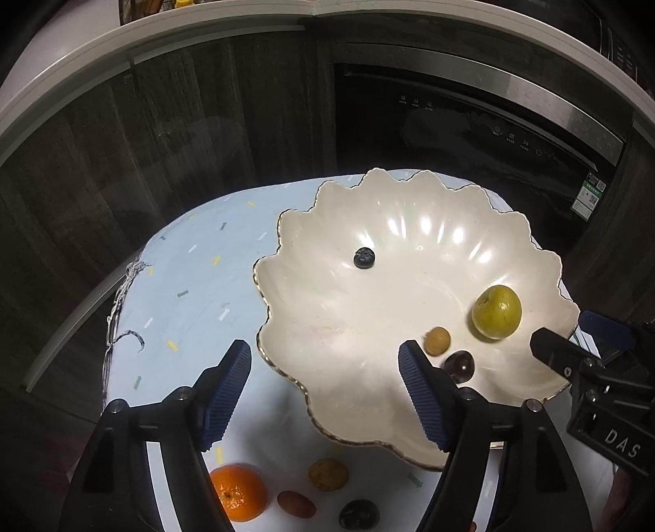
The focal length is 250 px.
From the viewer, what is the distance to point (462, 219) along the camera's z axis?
25.0 centimetres

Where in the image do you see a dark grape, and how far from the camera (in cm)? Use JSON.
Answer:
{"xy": [459, 366], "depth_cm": 16.9}

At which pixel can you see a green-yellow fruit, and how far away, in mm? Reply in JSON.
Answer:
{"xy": [497, 312], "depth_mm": 169}

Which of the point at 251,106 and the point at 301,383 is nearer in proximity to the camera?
the point at 301,383

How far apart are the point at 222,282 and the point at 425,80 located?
47.3cm

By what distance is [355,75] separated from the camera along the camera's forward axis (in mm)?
401

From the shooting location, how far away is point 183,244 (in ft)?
0.987

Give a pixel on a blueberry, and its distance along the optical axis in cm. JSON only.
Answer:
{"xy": [363, 258], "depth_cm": 24.9}

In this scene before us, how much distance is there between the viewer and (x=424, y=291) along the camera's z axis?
0.772 feet

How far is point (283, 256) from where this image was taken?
21.0 centimetres

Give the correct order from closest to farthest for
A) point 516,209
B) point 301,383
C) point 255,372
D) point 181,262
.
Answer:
point 301,383 → point 255,372 → point 181,262 → point 516,209

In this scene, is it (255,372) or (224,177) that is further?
(224,177)

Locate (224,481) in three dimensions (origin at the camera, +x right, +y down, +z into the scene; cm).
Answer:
(-6.7, 13.6, 11.7)

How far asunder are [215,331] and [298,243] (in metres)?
0.116

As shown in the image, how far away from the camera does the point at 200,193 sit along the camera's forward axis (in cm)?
42.7

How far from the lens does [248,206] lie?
344 mm

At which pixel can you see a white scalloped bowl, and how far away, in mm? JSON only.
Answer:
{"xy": [409, 254], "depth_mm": 265}

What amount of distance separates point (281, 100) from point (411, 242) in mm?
419

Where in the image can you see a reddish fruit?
(296, 503)

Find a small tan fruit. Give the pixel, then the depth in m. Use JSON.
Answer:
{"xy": [436, 341], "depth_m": 0.185}

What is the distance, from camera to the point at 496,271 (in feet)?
0.752

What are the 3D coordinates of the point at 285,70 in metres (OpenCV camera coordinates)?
(-0.081, -0.432, 0.386)

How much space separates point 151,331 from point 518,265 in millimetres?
400
